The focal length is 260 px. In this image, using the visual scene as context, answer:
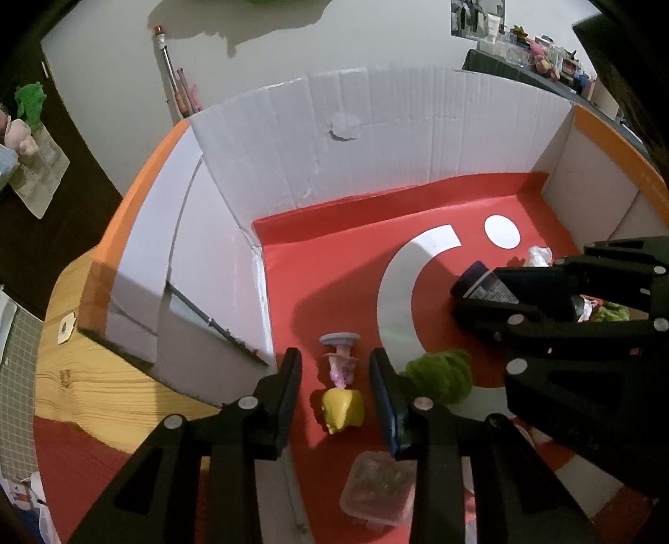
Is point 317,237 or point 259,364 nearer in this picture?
point 259,364

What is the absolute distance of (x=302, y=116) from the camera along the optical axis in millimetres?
108

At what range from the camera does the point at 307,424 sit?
11.8 centimetres

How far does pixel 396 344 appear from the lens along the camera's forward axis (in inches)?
5.28

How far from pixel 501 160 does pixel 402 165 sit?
8.5cm

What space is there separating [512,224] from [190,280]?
0.213m

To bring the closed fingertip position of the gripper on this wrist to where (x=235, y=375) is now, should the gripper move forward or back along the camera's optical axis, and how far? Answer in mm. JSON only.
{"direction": "back", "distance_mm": 31}

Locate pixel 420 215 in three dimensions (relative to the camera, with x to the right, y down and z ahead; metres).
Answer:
(0.062, -0.054, 0.174)

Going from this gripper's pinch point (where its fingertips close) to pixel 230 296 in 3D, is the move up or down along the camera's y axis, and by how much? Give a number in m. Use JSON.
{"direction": "up", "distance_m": 0.032}

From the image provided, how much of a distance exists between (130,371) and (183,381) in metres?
0.151

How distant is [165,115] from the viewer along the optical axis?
0.730m

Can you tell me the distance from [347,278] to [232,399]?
9.7 centimetres

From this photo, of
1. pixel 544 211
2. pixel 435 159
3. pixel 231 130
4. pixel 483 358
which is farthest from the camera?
pixel 544 211

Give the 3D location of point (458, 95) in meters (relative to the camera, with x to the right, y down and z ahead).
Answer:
(0.072, -0.113, 0.105)

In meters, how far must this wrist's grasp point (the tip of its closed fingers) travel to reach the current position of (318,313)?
0.029

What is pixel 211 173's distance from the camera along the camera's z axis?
0.116m

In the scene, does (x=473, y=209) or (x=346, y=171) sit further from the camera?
(x=473, y=209)

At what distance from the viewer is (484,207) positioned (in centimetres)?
17.2

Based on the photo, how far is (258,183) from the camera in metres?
0.133

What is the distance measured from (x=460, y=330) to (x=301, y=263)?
4.20 inches

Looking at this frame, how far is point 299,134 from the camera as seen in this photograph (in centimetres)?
11.6

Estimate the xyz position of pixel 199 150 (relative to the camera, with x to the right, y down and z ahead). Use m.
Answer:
(-0.067, -0.068, 0.100)

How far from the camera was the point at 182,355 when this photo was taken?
0.065 metres

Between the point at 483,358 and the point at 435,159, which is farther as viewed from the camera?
the point at 435,159

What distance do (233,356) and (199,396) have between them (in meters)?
0.035

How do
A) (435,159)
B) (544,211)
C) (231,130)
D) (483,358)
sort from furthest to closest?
(544,211)
(435,159)
(483,358)
(231,130)

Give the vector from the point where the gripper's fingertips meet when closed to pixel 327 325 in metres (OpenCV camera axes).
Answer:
(-0.004, -0.014, 0.014)
